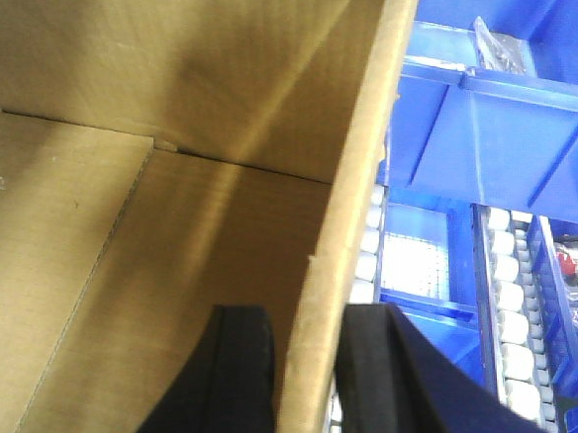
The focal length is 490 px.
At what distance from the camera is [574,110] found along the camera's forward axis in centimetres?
43.6

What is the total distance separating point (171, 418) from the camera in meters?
0.07

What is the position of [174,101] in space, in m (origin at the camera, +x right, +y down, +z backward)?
(-0.066, -0.067, -0.284)

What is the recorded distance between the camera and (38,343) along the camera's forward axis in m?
0.28

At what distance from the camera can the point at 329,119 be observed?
28.2 centimetres

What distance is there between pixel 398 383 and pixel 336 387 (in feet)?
0.08

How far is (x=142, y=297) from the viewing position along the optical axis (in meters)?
0.28

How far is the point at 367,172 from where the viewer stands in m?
0.11

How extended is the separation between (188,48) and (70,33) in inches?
2.50

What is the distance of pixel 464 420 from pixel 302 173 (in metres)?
0.25

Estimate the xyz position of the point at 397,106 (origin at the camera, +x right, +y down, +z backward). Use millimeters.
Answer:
(106, -108, -474)

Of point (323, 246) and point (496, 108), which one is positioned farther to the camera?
point (496, 108)

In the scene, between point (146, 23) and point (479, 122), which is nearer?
point (146, 23)

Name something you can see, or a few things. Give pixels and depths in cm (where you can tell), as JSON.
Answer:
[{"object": "large blue plastic tub", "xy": [497, 142], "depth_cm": 48.6}, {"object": "clear plastic bag", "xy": [492, 43]}]

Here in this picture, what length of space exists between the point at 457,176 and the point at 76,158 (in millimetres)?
388

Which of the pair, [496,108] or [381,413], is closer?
[381,413]

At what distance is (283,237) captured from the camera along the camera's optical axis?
1.027ft

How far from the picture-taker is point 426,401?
0.07 meters
